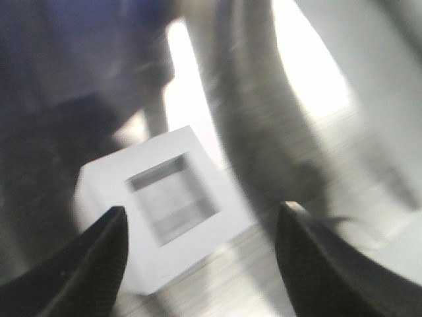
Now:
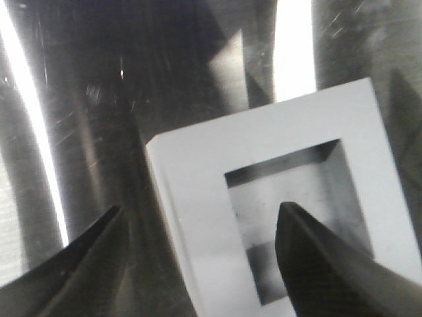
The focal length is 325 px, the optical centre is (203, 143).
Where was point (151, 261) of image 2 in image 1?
hidden
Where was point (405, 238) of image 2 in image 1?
[231, 199]
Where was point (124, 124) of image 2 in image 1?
[57, 183]
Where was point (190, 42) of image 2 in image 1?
[96, 125]
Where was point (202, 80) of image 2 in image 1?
[108, 147]
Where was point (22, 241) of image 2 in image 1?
out of view
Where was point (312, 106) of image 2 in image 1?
[166, 139]
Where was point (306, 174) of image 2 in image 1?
[175, 179]
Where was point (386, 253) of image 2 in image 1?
[223, 209]
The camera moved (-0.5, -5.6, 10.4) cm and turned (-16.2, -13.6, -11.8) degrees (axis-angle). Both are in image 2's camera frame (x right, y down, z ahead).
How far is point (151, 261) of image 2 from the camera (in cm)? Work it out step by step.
Match in image 1: hidden, so can't triangulate
Estimated depth ≈ 19.1 cm
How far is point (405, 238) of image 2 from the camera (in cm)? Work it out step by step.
Match in image 1: (231, 199)
Lens distortion: small
With the camera's turn undone = (231, 199) rotated by (16.2, 13.6, 11.8) degrees = (308, 120)
Disparity in y = 120 − 238 = -118 px
Pixels from centre = 120 − 143 = -23 px
Depth = (focal length × move down − pixels from centre × move ahead) / disparity = (325 × (-5.6) − (-23) × 10.4) / (-118) = (-1820 − (-239.2)) / (-118) = -1580.8 / (-118) = 13.4 cm
